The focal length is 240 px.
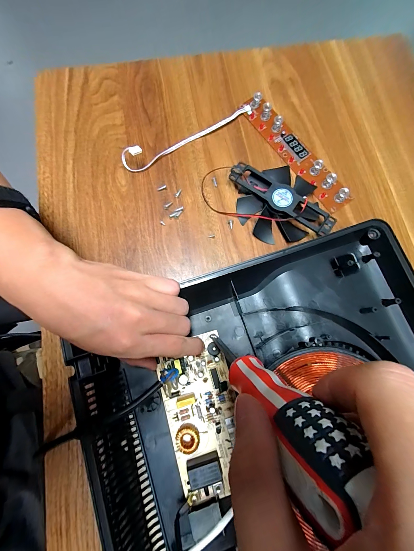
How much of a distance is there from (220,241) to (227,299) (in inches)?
3.16

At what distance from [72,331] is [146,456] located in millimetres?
147

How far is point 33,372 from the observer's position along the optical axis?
388 millimetres

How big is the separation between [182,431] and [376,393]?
0.676 ft

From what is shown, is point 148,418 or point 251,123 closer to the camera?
point 148,418

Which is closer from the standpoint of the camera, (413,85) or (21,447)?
(21,447)

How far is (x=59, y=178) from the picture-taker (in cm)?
32.8

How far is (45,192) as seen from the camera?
32.3 centimetres

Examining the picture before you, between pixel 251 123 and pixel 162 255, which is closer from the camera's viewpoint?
pixel 162 255

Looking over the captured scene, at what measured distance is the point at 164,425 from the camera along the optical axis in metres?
0.24

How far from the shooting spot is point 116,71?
37.3 cm

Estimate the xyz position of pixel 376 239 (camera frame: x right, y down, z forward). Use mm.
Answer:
(181, -38, 260)

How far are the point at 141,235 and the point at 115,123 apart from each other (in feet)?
0.58

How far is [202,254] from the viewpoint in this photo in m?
0.30

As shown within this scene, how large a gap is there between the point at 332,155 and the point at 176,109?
234 millimetres

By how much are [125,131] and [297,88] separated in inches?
10.50

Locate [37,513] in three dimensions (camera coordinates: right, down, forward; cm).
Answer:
(-21.8, 30.7, 31.5)

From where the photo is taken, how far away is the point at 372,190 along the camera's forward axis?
0.34 metres

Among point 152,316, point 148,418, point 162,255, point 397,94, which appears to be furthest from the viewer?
point 397,94

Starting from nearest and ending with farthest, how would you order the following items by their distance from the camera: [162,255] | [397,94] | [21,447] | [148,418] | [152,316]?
1. [152,316]
2. [148,418]
3. [162,255]
4. [21,447]
5. [397,94]

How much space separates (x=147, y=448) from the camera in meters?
0.23

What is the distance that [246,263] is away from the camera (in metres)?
0.24

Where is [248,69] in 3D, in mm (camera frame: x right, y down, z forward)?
(64, -317, 379)
